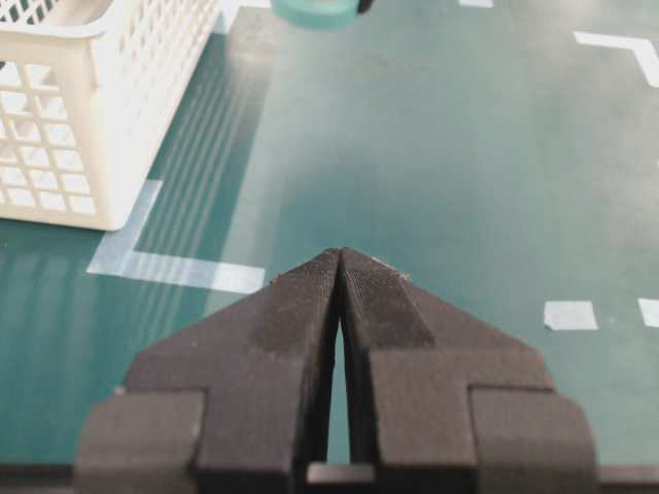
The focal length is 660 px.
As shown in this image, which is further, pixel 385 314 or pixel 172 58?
pixel 172 58

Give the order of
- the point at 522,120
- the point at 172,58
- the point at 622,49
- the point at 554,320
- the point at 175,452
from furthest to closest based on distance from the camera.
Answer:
1. the point at 622,49
2. the point at 522,120
3. the point at 172,58
4. the point at 554,320
5. the point at 175,452

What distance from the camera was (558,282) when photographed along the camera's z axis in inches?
13.61

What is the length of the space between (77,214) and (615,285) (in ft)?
0.930

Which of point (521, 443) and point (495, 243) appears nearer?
point (521, 443)

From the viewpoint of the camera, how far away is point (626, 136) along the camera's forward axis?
17.49 inches

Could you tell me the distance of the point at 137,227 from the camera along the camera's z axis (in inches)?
13.81

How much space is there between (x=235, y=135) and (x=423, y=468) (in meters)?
0.365

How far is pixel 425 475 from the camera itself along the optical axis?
2.51 inches

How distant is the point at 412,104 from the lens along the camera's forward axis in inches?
17.77

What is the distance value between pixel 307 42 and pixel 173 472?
1.537 ft

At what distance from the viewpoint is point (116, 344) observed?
0.980 feet

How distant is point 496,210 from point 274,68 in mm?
193

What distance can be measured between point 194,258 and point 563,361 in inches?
7.44

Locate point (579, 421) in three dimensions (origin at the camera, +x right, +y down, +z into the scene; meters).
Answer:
(0.027, 0.018, 0.067)

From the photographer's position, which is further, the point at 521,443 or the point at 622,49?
the point at 622,49

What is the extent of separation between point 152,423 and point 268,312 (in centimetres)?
3.5

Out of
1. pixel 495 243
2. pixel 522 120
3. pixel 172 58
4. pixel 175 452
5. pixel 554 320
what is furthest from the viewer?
pixel 522 120

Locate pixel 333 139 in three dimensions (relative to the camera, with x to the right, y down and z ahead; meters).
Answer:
(0.010, -0.066, 0.417)

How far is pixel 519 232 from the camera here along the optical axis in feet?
1.214

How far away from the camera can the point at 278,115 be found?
1.411ft

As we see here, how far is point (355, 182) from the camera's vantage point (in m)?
0.390

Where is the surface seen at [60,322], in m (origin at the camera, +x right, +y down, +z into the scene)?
(-0.120, 0.037, 0.305)
